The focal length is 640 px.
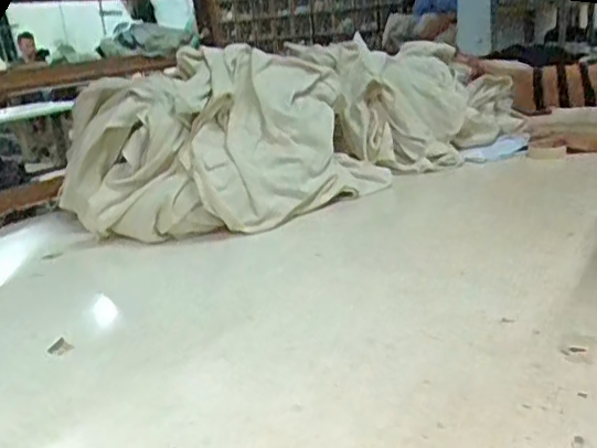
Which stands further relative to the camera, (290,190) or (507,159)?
(507,159)

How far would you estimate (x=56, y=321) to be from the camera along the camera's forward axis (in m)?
0.867

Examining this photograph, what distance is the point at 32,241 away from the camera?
118.7cm

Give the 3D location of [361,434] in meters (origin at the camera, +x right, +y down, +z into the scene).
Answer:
(0.055, 0.183, 0.552)

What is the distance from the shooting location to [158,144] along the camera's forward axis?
44.92 inches

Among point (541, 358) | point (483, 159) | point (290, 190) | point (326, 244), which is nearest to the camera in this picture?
point (541, 358)

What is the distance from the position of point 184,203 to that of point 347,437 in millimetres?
638

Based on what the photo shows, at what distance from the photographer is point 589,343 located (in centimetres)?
65.2

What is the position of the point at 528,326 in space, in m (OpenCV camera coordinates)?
(0.254, 0.113, 0.705)

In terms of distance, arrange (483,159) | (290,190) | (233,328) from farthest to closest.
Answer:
(483,159) > (290,190) > (233,328)

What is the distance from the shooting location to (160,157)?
1.140 meters

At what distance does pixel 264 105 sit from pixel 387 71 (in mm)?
510

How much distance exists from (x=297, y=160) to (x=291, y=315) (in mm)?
481

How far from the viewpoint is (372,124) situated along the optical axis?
1509 mm

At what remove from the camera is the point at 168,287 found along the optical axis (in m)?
0.943

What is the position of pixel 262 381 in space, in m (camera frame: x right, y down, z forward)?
(-0.037, 0.161, 0.653)

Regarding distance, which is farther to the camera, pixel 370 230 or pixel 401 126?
pixel 401 126

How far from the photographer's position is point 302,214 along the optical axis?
3.977ft

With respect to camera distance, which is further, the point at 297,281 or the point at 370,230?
the point at 370,230

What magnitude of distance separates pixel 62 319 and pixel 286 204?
46.3cm

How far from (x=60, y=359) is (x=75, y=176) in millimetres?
601

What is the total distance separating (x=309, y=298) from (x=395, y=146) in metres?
0.735

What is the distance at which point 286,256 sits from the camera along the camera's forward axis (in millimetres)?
980
